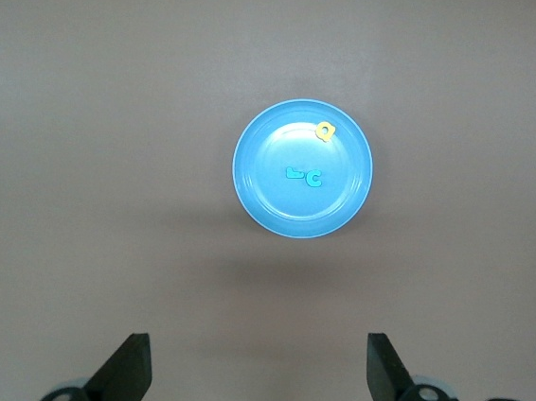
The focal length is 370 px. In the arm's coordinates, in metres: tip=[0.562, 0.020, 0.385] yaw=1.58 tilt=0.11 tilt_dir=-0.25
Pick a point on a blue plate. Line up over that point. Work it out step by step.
Blue plate: at (302, 169)
Spot straight below the gripper: (283, 193)
Gap right in the picture ≈ 0.028 m
Gap up in the picture ≈ 0.035 m
Picture right, in the arm's axes = (cos(yaw), sin(yaw)) = (cos(1.58), sin(1.58)) = (-0.009, 1.000)
Picture up, in the arm's axes = (-sin(yaw), cos(yaw)) = (-1.000, -0.009)
Move = gap right * picture right + gap up * picture up = 0.028 * (-0.009, 1.000) + 0.035 * (-1.000, -0.009) = (-0.035, 0.028) m
Goal = tip + move = (0.562, 0.020) + (-0.035, 0.028) = (0.527, 0.048) m
Distance to move = sqrt((-0.035)^2 + 0.028^2) = 0.045 m
Lined up to begin with (within 0.02 m)? 0.045 >= 0.02, so no
